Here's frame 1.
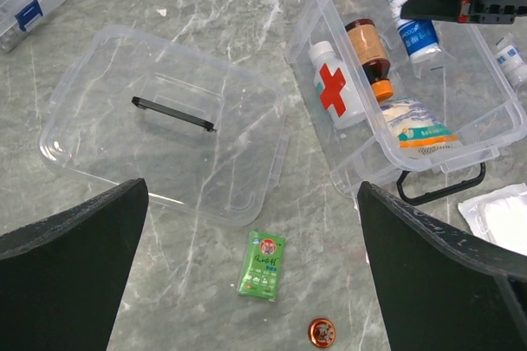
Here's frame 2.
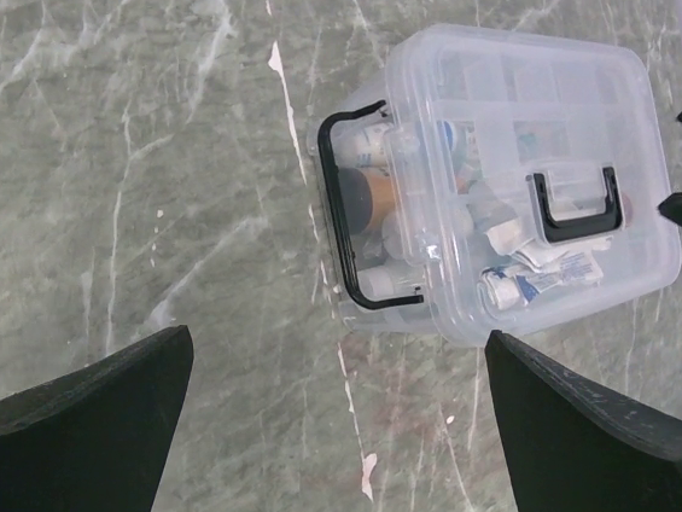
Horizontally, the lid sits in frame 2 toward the right.
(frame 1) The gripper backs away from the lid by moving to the right.
